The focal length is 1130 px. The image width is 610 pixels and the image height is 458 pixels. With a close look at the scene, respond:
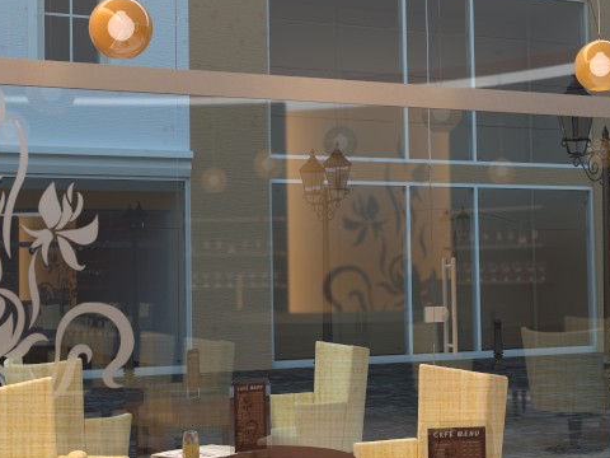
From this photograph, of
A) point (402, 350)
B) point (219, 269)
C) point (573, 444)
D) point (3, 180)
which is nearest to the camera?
point (3, 180)

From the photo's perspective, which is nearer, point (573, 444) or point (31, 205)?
point (31, 205)

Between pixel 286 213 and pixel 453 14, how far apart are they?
1738mm

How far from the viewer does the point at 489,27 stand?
7.30 meters

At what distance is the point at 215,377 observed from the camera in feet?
21.2

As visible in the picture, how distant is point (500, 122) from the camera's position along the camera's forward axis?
7.29 m

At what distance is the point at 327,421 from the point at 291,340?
0.54 meters

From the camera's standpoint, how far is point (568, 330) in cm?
741

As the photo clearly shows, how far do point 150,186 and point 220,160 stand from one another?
0.44 metres

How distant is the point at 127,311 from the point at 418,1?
2.67 m

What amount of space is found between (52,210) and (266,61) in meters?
1.53

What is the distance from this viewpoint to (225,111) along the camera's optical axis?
658 centimetres

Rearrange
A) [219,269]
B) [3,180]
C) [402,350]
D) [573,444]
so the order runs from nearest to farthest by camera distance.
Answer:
[3,180], [219,269], [402,350], [573,444]

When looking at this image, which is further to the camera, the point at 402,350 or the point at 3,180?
the point at 402,350

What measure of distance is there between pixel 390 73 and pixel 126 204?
187cm

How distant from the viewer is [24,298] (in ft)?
20.0

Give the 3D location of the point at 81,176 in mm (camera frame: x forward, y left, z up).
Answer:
(6242, 1221, 289)

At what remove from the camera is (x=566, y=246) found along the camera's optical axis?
744 centimetres

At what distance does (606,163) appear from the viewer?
7.60m

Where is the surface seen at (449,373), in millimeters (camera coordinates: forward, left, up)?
(5211, -671, -670)

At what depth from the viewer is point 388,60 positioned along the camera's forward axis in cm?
700

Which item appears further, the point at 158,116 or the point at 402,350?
the point at 402,350

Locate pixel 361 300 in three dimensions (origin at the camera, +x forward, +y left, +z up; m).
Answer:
(6.84, -0.35, -0.44)
